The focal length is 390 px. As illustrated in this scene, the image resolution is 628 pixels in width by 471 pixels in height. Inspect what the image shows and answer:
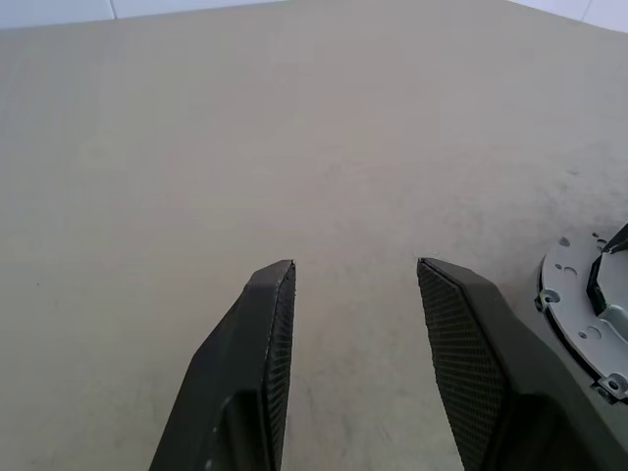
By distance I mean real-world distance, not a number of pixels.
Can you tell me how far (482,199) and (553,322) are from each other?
0.401 ft

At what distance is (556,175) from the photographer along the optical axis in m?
0.27

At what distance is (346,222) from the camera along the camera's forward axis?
0.23 metres

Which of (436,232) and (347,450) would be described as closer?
(347,450)

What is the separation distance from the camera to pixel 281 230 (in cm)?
22.5

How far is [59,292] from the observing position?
0.19 meters

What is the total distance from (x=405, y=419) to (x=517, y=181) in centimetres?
19.2

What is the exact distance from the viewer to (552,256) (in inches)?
6.52

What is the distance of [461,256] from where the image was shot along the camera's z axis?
219 mm

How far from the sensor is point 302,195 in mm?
247

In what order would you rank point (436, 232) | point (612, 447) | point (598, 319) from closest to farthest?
point (612, 447), point (598, 319), point (436, 232)

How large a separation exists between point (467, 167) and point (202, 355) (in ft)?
0.84

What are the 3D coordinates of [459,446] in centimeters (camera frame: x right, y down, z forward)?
(2.9, 4.2, 7.7)

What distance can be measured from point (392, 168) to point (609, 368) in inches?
6.92

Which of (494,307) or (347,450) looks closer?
(494,307)

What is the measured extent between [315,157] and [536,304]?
171 millimetres

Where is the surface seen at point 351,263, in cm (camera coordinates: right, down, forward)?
(2.1, 1.4, 21.0)

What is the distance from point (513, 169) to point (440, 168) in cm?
5.5

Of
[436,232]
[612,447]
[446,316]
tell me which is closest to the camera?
[612,447]

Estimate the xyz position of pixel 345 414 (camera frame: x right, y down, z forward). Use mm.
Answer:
(13, 71, 154)

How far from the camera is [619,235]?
15.7 centimetres

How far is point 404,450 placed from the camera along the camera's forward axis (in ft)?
0.47

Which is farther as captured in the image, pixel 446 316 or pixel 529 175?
pixel 529 175
